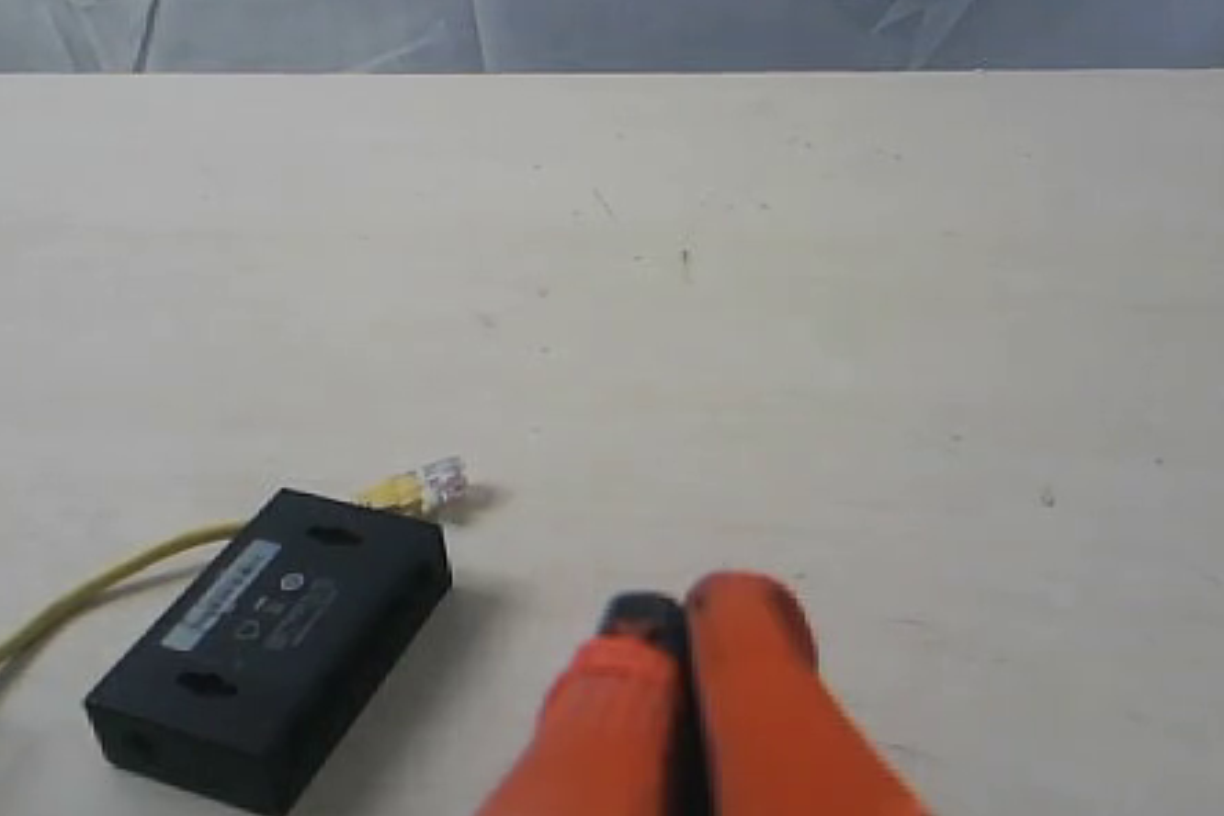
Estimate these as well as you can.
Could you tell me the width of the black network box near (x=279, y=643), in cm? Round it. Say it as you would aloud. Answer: Six centimetres.
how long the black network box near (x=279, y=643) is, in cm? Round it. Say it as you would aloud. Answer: Nine centimetres.
